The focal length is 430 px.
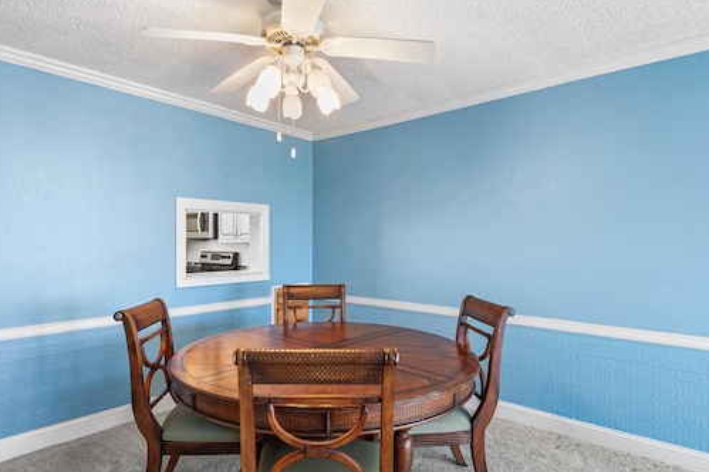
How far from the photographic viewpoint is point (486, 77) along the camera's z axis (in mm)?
2985

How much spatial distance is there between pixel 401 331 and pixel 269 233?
74.9 inches

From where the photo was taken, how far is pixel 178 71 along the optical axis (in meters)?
2.75

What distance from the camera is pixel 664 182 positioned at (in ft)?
8.48

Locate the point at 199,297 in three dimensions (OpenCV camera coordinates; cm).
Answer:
(-126, 50, 338)

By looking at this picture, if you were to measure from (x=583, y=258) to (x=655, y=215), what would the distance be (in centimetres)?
47

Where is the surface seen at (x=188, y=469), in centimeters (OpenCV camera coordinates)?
(-93, 129, 233)

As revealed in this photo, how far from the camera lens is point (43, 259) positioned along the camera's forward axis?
255 centimetres

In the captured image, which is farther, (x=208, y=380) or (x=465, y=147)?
(x=465, y=147)

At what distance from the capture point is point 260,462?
1.52 metres

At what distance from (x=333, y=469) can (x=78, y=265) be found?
7.33 ft

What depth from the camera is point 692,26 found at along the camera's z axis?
91.3 inches

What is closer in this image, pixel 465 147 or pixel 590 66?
pixel 590 66

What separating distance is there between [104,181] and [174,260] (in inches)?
30.0

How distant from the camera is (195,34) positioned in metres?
1.63

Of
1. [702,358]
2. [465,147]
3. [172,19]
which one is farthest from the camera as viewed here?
[465,147]

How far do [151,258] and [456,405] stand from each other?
7.98ft

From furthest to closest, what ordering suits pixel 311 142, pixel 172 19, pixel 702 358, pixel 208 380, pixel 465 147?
pixel 311 142 → pixel 465 147 → pixel 702 358 → pixel 172 19 → pixel 208 380

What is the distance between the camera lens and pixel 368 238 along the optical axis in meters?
3.98

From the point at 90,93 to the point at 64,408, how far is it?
6.78 feet

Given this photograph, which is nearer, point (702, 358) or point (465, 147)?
point (702, 358)

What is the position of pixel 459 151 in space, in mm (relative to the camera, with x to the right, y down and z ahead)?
(822, -671, 3413)

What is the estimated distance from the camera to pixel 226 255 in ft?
17.8
